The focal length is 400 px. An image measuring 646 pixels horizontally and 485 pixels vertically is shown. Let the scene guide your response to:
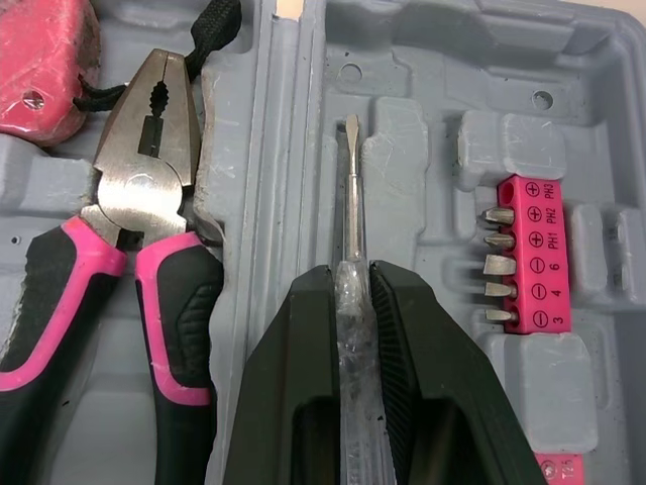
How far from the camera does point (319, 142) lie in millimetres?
111

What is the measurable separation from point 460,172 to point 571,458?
0.280 feet

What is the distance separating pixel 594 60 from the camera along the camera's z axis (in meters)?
0.14

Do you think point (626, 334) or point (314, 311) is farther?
point (626, 334)

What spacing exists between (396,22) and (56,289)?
12.7cm

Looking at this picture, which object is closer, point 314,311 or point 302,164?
point 314,311

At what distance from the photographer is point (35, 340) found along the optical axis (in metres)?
0.09

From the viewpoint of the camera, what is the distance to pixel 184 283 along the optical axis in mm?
102

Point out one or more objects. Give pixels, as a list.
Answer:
- clear-handled screwdriver (351, 191)

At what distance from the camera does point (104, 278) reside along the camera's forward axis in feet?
0.33

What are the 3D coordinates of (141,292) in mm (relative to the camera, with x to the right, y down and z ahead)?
(-45, 12, 99)

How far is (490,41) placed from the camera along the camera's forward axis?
132mm

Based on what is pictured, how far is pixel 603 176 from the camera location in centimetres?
13.2

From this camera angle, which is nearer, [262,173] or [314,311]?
[314,311]

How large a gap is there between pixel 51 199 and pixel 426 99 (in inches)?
4.68

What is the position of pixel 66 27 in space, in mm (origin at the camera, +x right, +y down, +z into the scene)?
(-69, -58, 106)

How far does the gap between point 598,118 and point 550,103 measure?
0.02 m

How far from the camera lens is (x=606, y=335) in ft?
0.41
